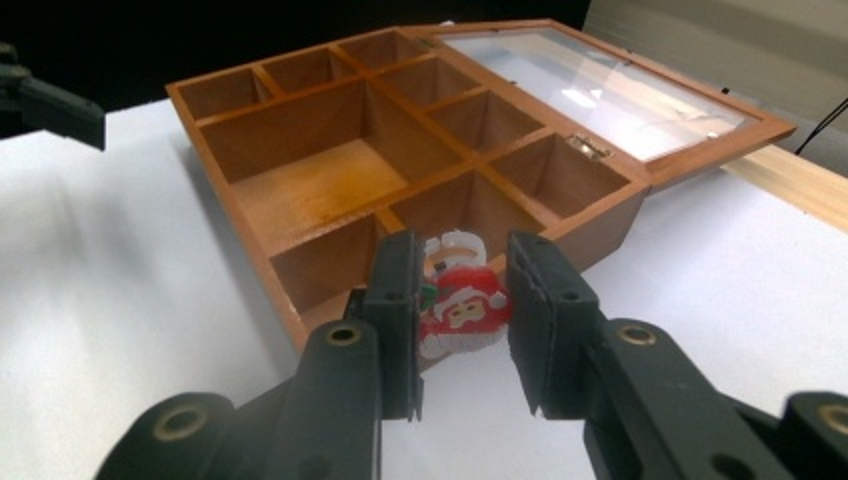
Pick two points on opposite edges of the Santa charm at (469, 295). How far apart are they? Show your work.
Actual size ≈ 1.6 cm
Endpoints: (431, 295), (507, 295)
Size in pixels = 507 − 431 = 76 px
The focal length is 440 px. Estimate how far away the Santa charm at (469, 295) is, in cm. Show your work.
Depth = focal length × actual size ÷ size in pixels = 440 × 1.6 ÷ 76 = 9.3 cm
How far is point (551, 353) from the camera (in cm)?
7.3
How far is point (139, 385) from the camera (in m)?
0.206
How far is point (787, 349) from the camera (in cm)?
21.5
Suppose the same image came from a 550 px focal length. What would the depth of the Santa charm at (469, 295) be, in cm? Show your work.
Depth = focal length × actual size ÷ size in pixels = 550 × 1.6 ÷ 76 = 11.6 cm
